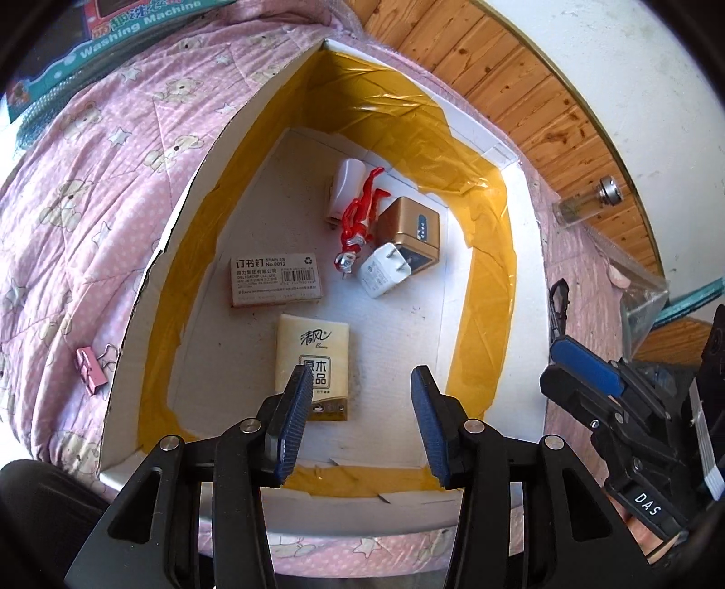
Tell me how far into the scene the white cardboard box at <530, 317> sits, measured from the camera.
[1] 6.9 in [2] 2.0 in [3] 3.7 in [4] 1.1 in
[1] 6.9 in
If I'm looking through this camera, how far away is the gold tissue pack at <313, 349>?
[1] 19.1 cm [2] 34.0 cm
[1] 19.1 cm
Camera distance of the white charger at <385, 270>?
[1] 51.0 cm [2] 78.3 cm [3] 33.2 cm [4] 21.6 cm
[4] 21.6 cm
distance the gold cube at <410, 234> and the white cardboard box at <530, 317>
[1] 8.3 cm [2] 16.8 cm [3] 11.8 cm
[3] 11.8 cm
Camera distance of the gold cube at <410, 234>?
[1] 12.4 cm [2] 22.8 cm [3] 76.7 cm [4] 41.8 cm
[2] 22.8 cm
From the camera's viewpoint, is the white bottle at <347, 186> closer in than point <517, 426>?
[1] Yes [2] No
[2] No
